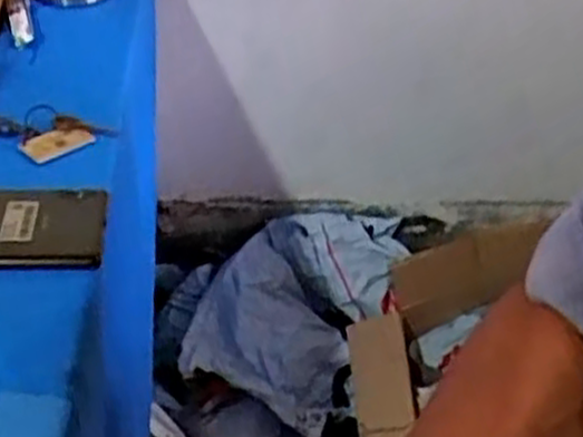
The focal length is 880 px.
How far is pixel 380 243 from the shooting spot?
3.692ft

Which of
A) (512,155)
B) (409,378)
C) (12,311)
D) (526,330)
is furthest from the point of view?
(512,155)

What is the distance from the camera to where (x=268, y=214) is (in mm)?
1133

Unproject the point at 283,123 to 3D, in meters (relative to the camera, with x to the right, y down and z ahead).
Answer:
(-0.012, -0.112, 1.058)

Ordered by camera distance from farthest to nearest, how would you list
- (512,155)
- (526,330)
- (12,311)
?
(512,155) > (12,311) > (526,330)

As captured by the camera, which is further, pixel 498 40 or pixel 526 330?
pixel 498 40

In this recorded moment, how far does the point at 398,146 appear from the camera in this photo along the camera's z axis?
109.0 centimetres

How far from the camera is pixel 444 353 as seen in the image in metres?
1.066

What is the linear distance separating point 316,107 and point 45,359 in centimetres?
65.3

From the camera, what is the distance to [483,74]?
1043 millimetres

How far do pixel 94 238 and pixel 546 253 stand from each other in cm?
25.5

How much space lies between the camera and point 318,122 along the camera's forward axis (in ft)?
3.471

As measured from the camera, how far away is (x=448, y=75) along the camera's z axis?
1.040 metres

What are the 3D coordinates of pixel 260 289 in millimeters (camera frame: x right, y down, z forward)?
(-40, 88, 1088)

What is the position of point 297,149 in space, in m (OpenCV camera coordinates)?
(0.004, -0.082, 1.081)

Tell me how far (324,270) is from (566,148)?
12.37 inches

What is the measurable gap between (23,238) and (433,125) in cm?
66.5

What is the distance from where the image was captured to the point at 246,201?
44.14 inches

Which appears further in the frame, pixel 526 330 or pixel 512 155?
pixel 512 155

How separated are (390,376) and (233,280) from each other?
0.220 metres

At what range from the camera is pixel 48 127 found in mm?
621

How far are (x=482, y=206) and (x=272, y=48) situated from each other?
1.159ft

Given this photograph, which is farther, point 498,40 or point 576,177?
point 576,177
